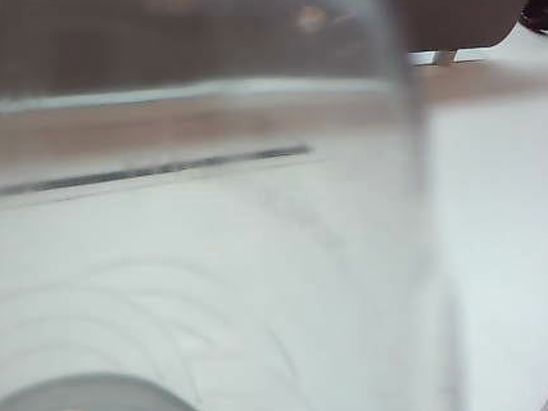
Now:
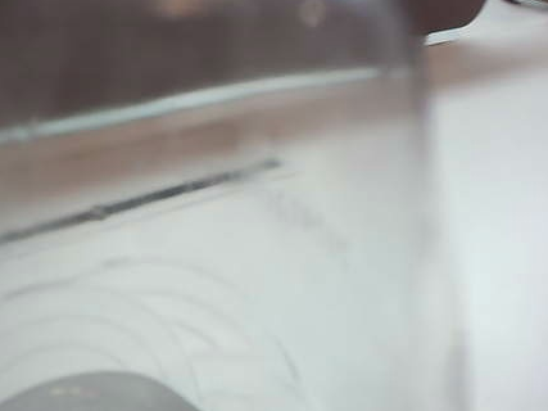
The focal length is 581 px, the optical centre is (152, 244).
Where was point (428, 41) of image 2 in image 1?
[456, 57]
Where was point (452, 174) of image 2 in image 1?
[475, 171]
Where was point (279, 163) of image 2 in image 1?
[308, 149]
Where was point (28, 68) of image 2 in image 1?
[78, 36]
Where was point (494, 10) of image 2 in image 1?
[522, 37]
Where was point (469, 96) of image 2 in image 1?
[493, 109]
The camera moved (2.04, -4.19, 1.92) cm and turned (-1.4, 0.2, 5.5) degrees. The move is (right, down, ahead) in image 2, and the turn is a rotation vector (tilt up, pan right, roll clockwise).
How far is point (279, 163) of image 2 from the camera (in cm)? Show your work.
In image 1: (308, 149)
Lens distortion: small
With the camera's turn undone = (308, 149) rotated by (1.4, -0.2, -5.5) degrees = (296, 120)
Parallax in y = 120 - 163 = -43 px
Pixels from centre = 120 - 244 = -124 px
Depth = (focal length · move down - pixels from centre · move ahead) / parallax = (581 · (-4.19) - (-124) · 1.92) / (-43) = (-2434.39 - (-238.08)) / (-43) = -2196.31 / (-43) = 51.1 cm
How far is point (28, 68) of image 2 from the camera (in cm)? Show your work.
In image 1: (78, 36)
Lens distortion: small
With the camera's turn undone = (78, 36) rotated by (1.4, -0.2, -5.5) degrees = (55, 28)
Parallax in y = 28 - 68 = -40 px
Pixels from centre = 28 - 244 = -216 px
Depth = (focal length · move down - pixels from centre · move ahead) / parallax = (581 · (-4.19) - (-216) · 1.92) / (-40) = (-2434.39 - (-414.72)) / (-40) = -2019.67 / (-40) = 50.5 cm
